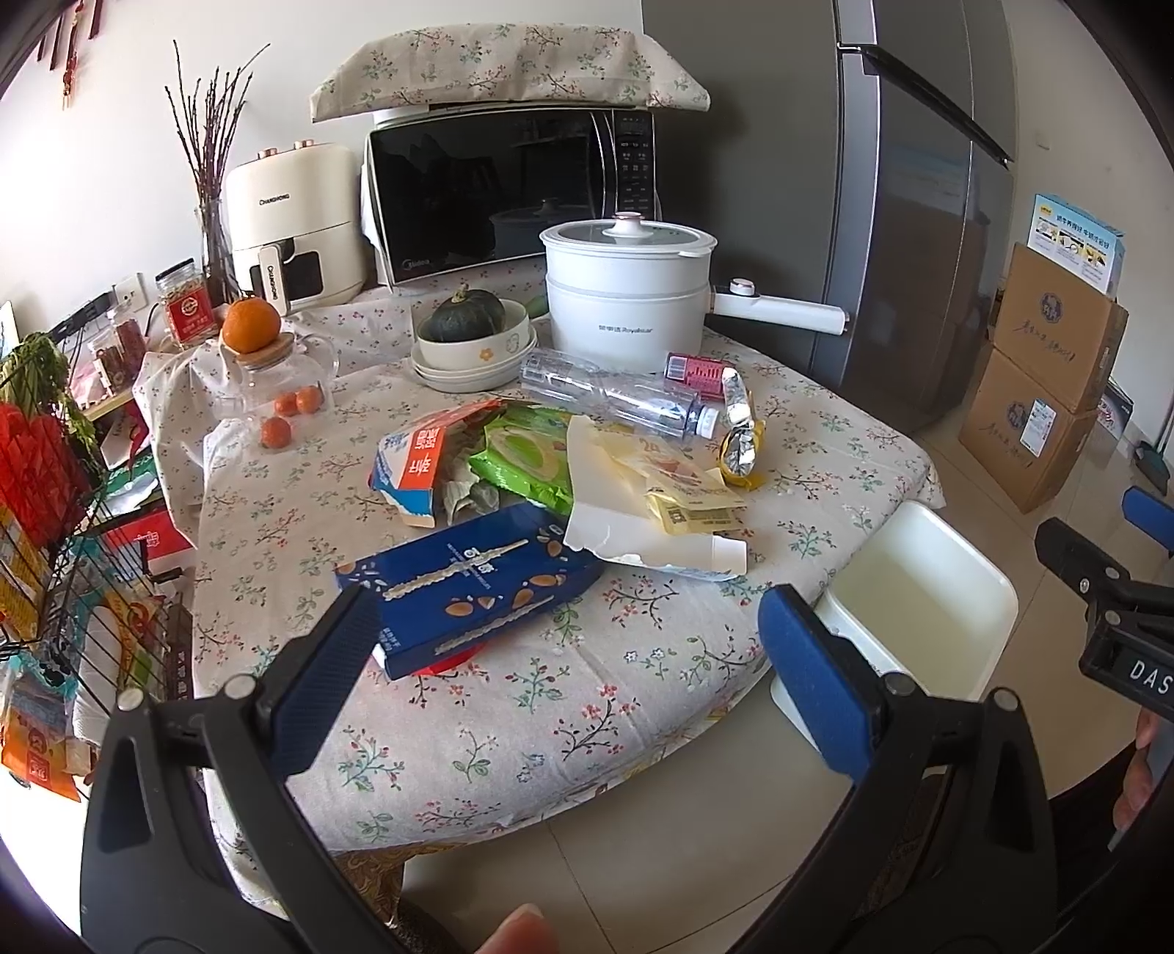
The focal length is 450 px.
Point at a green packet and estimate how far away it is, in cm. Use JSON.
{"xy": [523, 459], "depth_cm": 35.8}
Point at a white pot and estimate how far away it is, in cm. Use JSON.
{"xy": [629, 293], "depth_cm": 49.8}
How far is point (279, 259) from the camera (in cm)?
52.1
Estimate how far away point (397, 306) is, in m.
0.645
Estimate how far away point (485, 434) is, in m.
0.370
